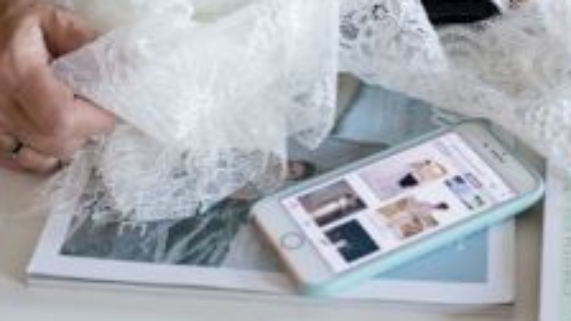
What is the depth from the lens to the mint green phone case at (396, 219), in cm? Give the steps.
Edges: (277, 256), (516, 152)
True size parallel to the image plane: about 13.9 cm
Size in pixels = sqrt((516 - 277)^2 + (256 - 152)^2) = 261 px
Focal length: about 1200 px
Depth = focal length * true size / size in pixels = 1200 * 13.9 / 261 = 63.9 cm
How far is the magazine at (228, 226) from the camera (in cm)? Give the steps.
Edges: (46, 220), (514, 254)
True size parallel to the image plane: about 25.0 cm
Size in pixels = sqrt((514 - 46)^2 + (254 - 220)^2) = 469 px
Depth = focal length * true size / size in pixels = 1200 * 25.0 / 469 = 64.0 cm
